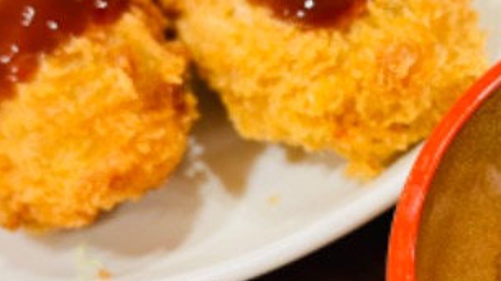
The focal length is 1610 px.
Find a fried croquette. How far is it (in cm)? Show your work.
Location: (334, 64)
Endpoints: (183, 38), (485, 55)
Apparent size = √((485 − 183)² + (55 − 38)²) = 302 px
Physical size ≈ 5.8 cm
Distance = focal length × physical size ÷ apparent size = 1610 × 5.8 ÷ 302 = 30.9 cm
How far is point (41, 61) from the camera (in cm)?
30.2
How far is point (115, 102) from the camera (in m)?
0.30
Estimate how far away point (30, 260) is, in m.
0.31
